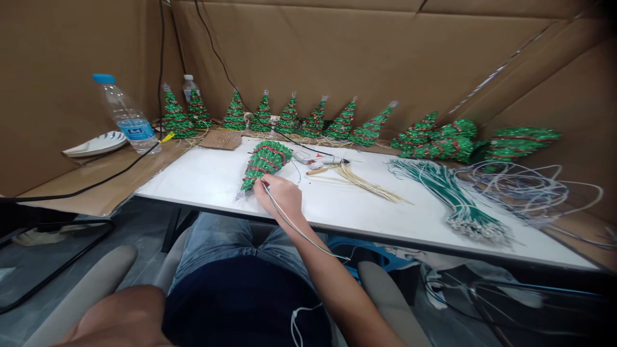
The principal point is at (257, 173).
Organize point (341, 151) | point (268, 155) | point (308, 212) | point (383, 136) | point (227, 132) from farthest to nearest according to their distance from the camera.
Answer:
point (383, 136), point (227, 132), point (341, 151), point (268, 155), point (308, 212)

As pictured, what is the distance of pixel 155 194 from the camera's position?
31.1 centimetres

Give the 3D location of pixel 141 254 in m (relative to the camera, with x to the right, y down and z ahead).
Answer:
(-0.631, 0.586, 0.828)

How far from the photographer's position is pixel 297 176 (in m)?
0.385

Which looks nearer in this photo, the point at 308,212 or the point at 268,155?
the point at 308,212

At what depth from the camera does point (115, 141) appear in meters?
0.453

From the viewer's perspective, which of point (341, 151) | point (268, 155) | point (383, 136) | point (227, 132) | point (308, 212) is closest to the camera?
point (308, 212)

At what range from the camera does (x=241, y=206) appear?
294 mm

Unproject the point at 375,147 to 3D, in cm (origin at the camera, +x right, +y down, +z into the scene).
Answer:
(45.6, -12.9, 58.6)

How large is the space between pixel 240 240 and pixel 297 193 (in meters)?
0.325

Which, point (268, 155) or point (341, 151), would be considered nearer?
point (268, 155)

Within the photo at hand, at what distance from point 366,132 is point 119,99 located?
720 mm

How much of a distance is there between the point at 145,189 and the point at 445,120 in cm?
101.7

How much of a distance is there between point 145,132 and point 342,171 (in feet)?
1.712

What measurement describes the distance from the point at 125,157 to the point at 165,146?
0.106 metres

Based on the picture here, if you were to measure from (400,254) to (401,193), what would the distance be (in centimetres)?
26.6

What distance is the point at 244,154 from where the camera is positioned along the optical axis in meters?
0.463

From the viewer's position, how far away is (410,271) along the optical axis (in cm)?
68.9

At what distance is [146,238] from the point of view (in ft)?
2.997

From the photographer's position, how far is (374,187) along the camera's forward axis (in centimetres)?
35.9

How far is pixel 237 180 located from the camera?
1.212ft

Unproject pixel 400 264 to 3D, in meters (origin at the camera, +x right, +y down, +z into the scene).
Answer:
(0.554, 0.470, 0.587)

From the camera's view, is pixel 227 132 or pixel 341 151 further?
pixel 227 132
